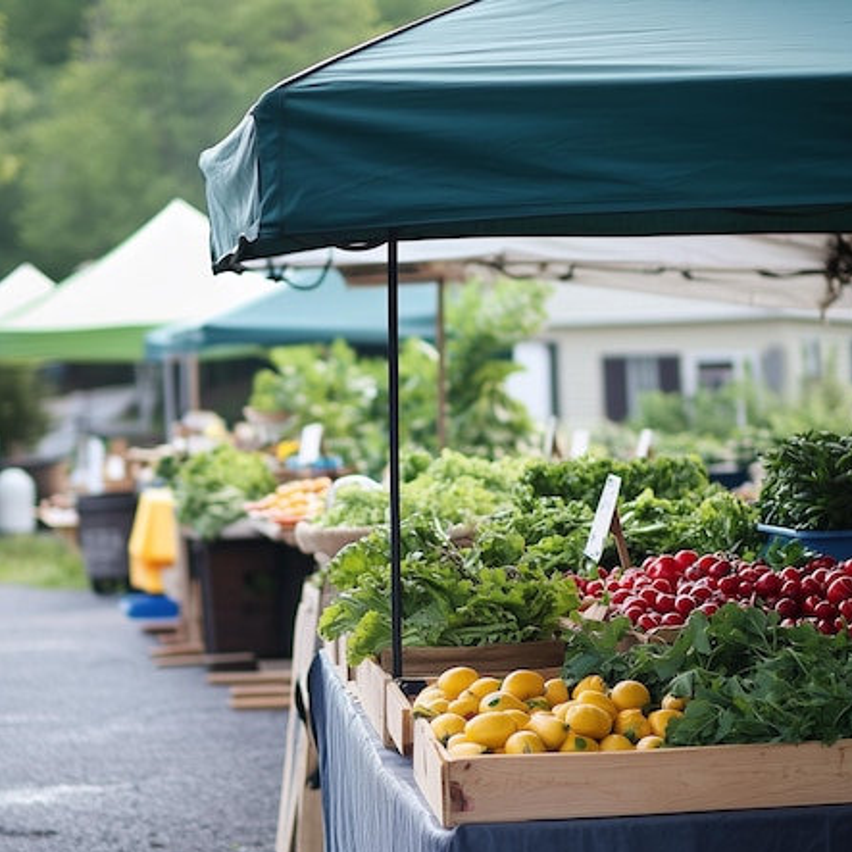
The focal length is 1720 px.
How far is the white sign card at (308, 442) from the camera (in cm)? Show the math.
Endpoints: (312, 423), (308, 466)
Actual size ≈ 28.6 cm
Size in pixels = √((312 − 308)² + (466 − 423)²) = 43 px
Depth = focal length × actual size / size in pixels = 1720 × 28.6 / 43 = 1144.0 cm
